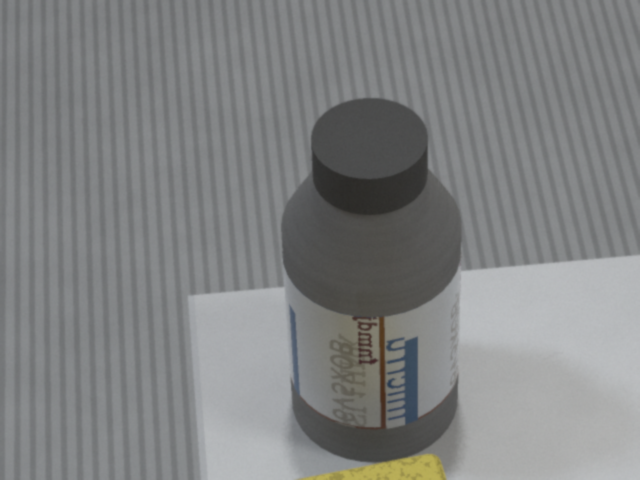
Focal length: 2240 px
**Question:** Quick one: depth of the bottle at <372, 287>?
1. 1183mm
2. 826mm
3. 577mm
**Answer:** 3

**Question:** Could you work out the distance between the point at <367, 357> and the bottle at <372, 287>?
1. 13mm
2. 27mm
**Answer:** 2

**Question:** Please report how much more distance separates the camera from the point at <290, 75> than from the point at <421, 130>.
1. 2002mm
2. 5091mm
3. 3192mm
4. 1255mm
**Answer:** 4

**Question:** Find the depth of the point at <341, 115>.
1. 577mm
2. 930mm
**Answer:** 1

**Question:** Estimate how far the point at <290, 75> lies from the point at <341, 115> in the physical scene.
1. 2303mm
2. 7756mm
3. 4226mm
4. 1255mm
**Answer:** 4

